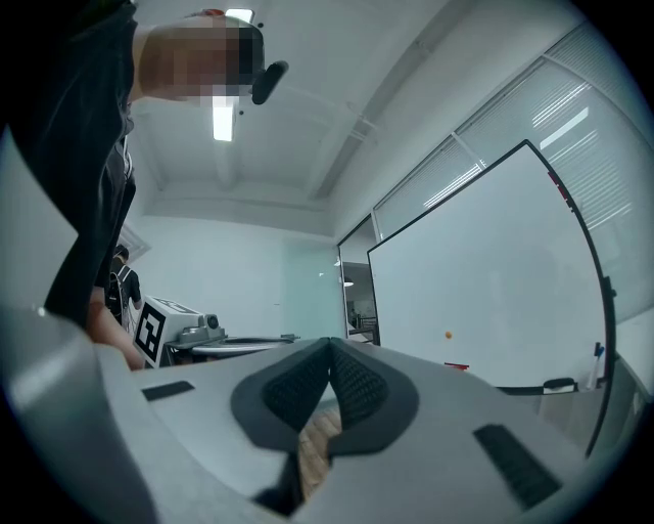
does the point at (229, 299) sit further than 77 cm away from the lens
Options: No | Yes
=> Yes
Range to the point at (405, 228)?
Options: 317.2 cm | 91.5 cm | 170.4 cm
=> 91.5 cm
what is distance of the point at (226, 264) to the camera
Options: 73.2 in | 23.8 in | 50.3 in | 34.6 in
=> 73.2 in
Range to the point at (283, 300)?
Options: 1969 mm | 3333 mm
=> 1969 mm
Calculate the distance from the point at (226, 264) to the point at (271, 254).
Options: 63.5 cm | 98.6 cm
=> 63.5 cm
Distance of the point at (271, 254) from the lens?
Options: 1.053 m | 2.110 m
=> 2.110 m
